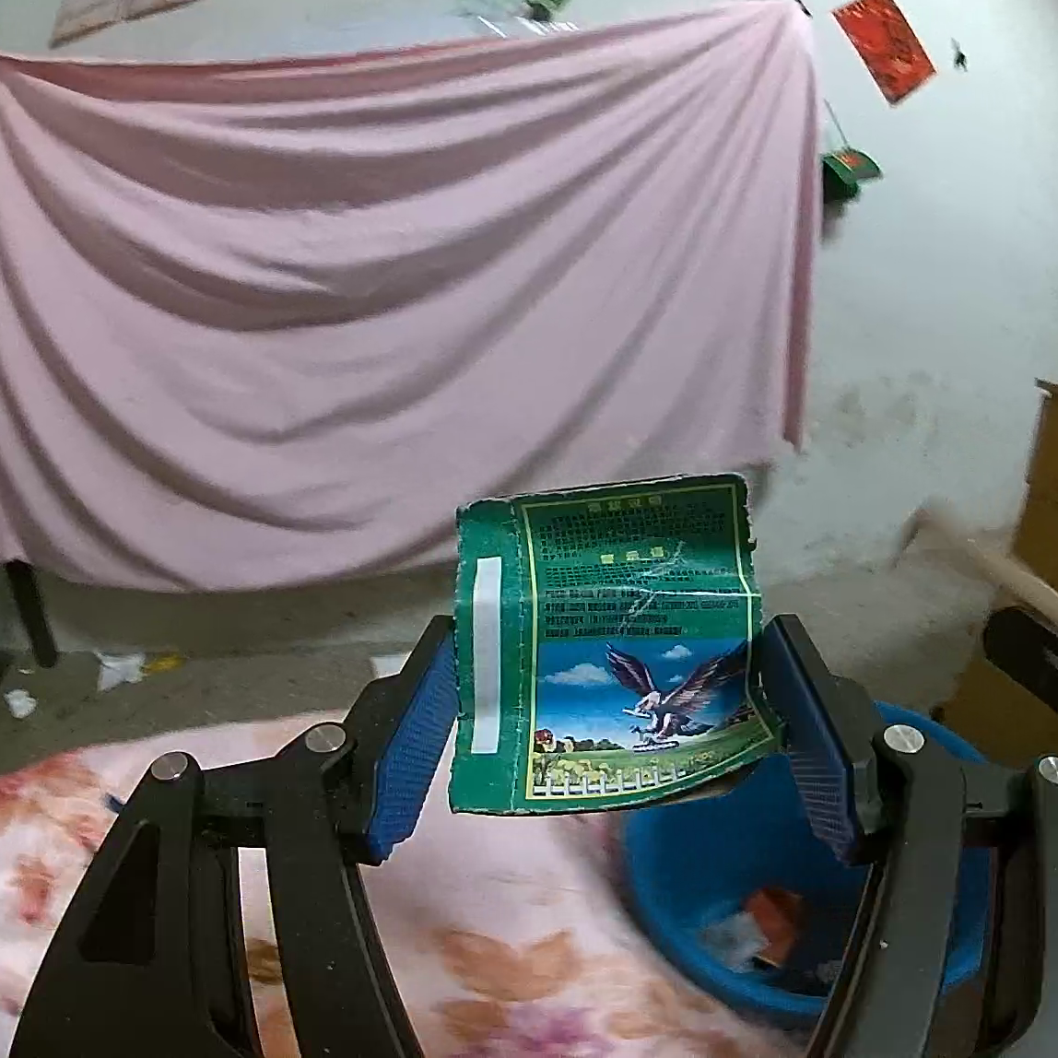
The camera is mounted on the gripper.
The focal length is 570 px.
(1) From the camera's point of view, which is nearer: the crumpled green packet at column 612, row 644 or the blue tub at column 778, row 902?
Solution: The crumpled green packet.
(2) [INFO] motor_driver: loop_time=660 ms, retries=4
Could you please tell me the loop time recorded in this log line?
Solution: The recorded loop time is 660 ms.
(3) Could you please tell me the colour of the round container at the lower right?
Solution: Blue
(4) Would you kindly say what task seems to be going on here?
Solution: A gripper is holding a piece of printed packaging, perhaps to throw it away.
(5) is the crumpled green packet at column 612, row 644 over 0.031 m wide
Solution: Yes.
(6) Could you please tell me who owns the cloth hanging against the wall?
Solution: The photo can't tell me that.
